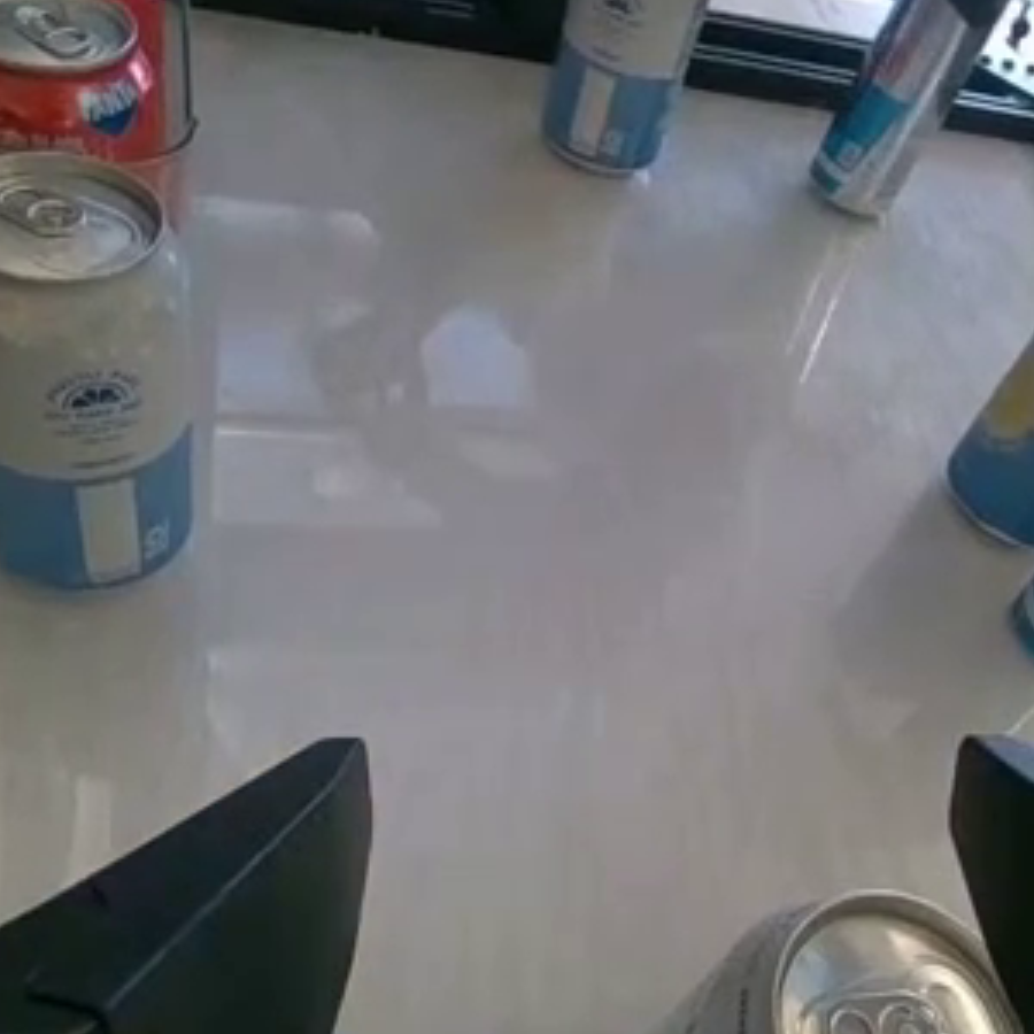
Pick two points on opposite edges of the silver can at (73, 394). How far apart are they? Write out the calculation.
True size: about 12.3 cm
Edges: (39, 153), (100, 583)
Apparent size = sqrt((100 - 39)^2 + (583 - 153)^2) = 434 px
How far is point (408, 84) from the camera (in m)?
0.607
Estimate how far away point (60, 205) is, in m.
0.286
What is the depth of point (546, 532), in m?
0.424
